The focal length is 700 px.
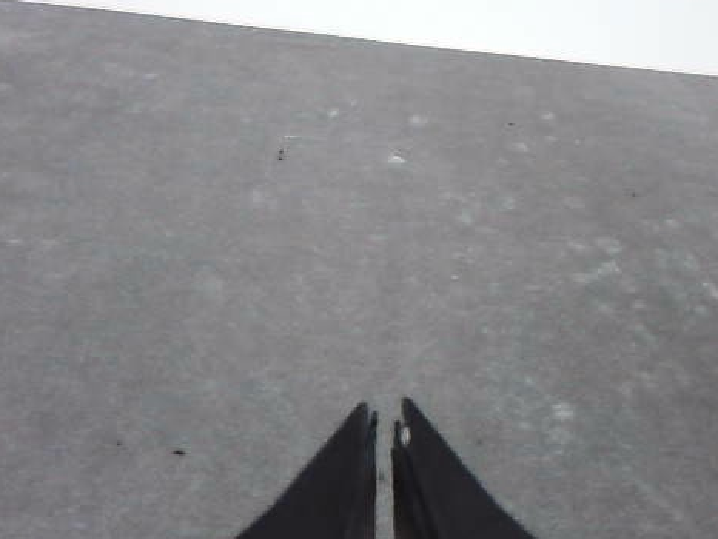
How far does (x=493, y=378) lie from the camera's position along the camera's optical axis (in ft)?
1.00

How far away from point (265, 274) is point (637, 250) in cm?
21.8

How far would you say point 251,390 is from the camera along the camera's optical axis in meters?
0.29

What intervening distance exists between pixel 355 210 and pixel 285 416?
0.17 metres

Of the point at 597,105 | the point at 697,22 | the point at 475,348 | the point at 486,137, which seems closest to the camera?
the point at 475,348

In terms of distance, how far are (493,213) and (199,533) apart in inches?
10.55

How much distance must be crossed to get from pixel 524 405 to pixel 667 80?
0.53 m

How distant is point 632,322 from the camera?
34.8 cm

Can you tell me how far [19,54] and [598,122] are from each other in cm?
47.5

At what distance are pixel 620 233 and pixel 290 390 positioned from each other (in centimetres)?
24.2

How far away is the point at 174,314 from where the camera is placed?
1.052 ft

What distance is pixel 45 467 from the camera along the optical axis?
0.25m

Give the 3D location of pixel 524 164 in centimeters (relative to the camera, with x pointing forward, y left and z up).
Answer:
(49.3, -11.8, 7.5)

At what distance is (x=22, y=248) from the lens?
1.154 feet

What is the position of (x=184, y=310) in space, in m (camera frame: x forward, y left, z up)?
(0.324, 0.080, -0.019)

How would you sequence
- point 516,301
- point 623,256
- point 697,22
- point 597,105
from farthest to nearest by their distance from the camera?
1. point 697,22
2. point 597,105
3. point 623,256
4. point 516,301

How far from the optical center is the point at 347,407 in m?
0.28

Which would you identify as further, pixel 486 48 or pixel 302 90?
pixel 486 48

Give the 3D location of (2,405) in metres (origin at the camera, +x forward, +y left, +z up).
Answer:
(0.269, 0.133, -0.051)

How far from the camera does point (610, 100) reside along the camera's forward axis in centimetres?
62.4

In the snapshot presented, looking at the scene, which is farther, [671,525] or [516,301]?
[516,301]

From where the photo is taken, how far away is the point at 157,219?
1.264 ft

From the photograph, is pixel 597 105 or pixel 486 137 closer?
pixel 486 137
